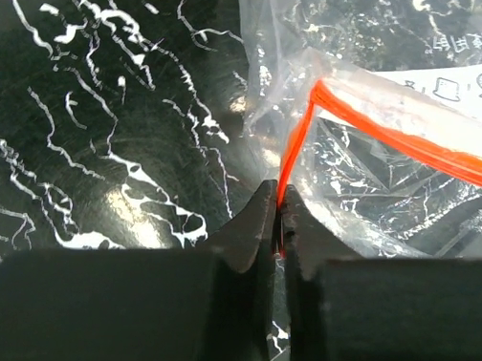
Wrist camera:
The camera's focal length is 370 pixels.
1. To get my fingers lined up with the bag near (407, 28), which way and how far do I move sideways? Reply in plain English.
From here, 112 millimetres to the right.
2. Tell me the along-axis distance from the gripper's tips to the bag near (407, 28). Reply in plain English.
Estimated 215 millimetres.
